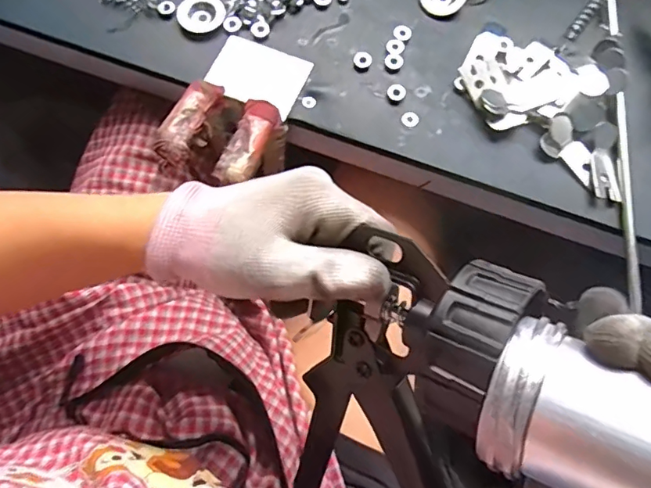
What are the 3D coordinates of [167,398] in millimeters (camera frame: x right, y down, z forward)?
(-116, 112, 362)

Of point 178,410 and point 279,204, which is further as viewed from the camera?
point 178,410

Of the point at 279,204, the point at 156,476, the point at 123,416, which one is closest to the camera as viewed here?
the point at 279,204

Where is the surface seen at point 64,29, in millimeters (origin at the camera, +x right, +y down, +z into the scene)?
(-219, -181, 406)

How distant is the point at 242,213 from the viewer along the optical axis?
0.754ft

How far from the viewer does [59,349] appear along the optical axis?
1.304 feet

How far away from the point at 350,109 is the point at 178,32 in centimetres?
15.9

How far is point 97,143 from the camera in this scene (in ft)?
1.473

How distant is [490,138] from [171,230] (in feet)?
0.869

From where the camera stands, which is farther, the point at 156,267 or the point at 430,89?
the point at 430,89

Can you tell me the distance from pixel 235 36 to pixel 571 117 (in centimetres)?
27.7

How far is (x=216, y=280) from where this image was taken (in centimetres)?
23.2

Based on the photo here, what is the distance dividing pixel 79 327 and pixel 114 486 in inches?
7.41

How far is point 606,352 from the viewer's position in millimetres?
164

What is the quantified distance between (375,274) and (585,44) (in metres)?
0.334

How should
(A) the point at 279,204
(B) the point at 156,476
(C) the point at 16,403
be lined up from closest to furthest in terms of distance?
(A) the point at 279,204, (B) the point at 156,476, (C) the point at 16,403

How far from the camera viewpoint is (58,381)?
1.217ft

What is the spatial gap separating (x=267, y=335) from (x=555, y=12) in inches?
14.90

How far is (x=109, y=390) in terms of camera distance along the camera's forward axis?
1.186 ft

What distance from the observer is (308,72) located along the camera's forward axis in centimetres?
39.9

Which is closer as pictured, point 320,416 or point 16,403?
point 320,416

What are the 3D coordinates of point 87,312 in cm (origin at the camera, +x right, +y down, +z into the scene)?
(-19.0, 5.4, 39.3)

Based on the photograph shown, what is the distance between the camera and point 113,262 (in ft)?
0.896
